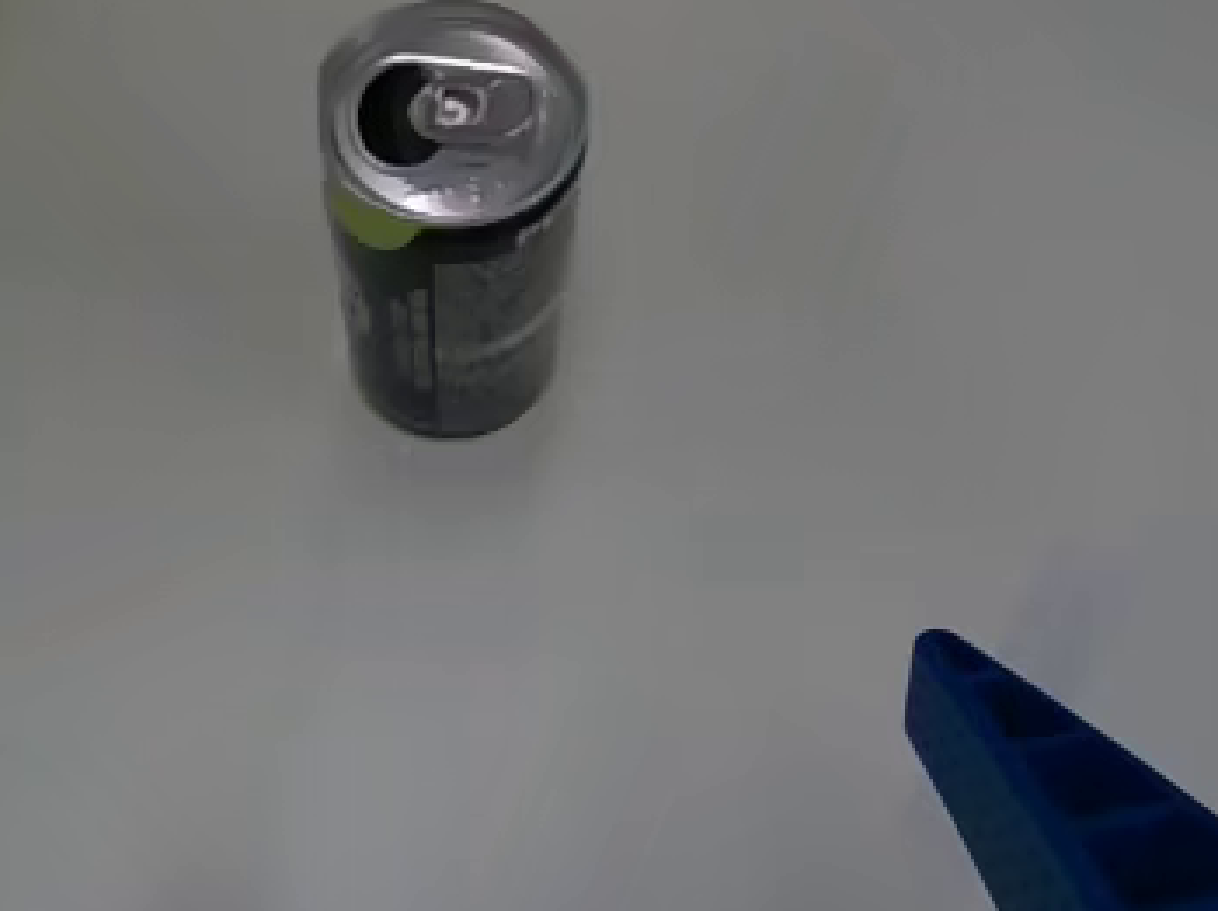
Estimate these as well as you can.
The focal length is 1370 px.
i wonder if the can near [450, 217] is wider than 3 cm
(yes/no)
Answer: Yes
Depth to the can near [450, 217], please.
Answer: Approx. 25.0 cm
